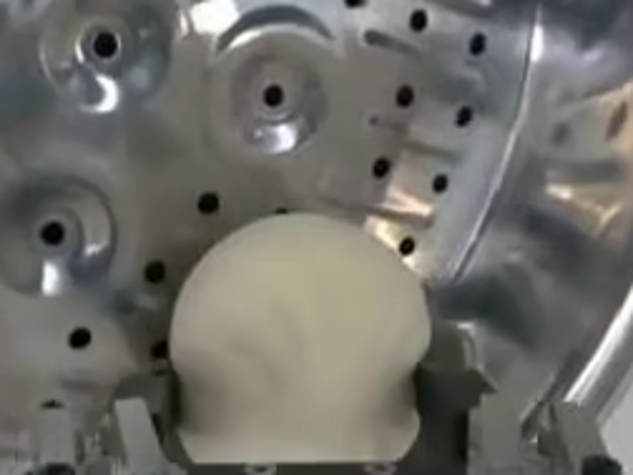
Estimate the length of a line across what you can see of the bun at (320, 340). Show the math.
Actual size ≈ 7.3 cm
Edges: (169, 340), (430, 340)
Size in the image = 430 - 169 = 261 px
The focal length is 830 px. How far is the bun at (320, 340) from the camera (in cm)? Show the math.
Depth = focal length * actual size / size in the image = 830 * 7.3 / 261 = 23.2 cm
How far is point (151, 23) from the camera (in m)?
0.214
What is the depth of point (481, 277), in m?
0.269
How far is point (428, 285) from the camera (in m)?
0.271
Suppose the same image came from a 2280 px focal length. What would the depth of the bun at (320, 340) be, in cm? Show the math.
Depth = focal length * actual size / size in the image = 2280 * 7.3 / 261 = 63.8 cm
